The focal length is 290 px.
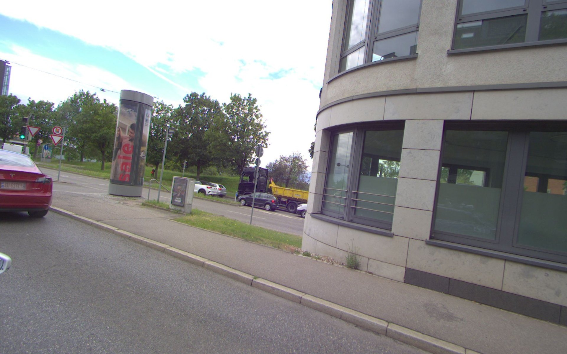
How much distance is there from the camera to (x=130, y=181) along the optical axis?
1373cm

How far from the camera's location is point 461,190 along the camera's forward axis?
4924mm

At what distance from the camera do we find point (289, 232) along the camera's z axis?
17157 millimetres

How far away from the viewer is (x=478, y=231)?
4.77 metres

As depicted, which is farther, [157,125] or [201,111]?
[201,111]

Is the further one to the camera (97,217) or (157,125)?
(157,125)

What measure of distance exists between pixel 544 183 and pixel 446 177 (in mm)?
1288

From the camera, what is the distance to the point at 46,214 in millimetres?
6428

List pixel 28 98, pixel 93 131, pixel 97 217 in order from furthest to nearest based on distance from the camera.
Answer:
pixel 28 98 > pixel 93 131 > pixel 97 217

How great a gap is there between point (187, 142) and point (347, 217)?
121 ft

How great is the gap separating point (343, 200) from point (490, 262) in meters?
2.77

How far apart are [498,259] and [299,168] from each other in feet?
116

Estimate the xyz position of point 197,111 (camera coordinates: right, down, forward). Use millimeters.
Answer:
(-11889, -9636, 39519)

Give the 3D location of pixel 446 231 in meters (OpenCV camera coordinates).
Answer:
(2.77, 0.76, 4.97)

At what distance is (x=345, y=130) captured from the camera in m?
6.50

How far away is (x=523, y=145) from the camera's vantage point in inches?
178

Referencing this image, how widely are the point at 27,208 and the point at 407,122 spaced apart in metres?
7.52

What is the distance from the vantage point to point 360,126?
19.7 ft

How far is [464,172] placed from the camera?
4.90 meters

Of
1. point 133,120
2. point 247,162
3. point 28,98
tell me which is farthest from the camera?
point 28,98

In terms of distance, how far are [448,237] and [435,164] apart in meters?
1.23

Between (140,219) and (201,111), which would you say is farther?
(201,111)

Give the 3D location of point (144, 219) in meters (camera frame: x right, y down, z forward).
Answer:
(-3.82, 0.91, 7.96)
